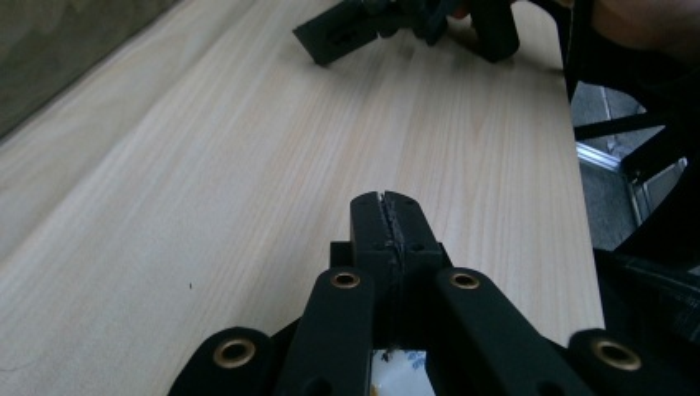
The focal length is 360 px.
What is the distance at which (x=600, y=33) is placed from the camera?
0.764 feet

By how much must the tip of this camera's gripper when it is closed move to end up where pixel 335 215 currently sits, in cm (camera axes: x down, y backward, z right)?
(0.0, -4.1, -1.6)

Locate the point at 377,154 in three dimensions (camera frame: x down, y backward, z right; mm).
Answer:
(-22, -179, 13)

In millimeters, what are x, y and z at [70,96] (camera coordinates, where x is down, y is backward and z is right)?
(-44, -154, -122)

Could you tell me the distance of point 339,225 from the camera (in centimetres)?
15.2

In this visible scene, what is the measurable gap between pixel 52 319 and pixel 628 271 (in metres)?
0.34

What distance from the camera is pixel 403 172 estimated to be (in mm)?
177

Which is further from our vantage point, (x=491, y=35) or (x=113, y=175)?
(x=491, y=35)

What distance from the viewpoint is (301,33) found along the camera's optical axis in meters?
0.18

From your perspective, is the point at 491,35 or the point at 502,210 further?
the point at 491,35

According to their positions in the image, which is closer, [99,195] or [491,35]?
[99,195]

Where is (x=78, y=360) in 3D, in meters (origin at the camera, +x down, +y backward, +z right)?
(0.048, -0.105, -0.081)

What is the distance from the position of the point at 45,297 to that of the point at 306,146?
0.363 feet

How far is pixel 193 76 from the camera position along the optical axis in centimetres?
17.8

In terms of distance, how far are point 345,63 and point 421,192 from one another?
9.4 cm

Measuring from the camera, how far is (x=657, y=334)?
9.42 inches

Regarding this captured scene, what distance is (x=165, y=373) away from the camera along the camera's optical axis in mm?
109

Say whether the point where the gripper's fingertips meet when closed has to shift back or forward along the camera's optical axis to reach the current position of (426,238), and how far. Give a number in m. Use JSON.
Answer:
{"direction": "back", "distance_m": 0.029}

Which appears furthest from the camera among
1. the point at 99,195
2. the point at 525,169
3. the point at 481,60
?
the point at 481,60

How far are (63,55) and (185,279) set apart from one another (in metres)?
0.11

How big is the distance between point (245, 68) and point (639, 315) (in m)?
0.30

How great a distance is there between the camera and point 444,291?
6.8 centimetres

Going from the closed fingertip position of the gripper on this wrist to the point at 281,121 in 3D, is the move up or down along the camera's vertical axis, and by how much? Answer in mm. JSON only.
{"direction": "up", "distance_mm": 45}

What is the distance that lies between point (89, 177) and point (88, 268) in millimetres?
38

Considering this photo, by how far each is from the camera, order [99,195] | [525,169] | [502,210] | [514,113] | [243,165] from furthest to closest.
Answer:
[514,113] → [525,169] → [502,210] → [243,165] → [99,195]

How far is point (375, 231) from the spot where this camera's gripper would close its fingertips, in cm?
2.6

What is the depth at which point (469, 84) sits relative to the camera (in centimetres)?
23.2
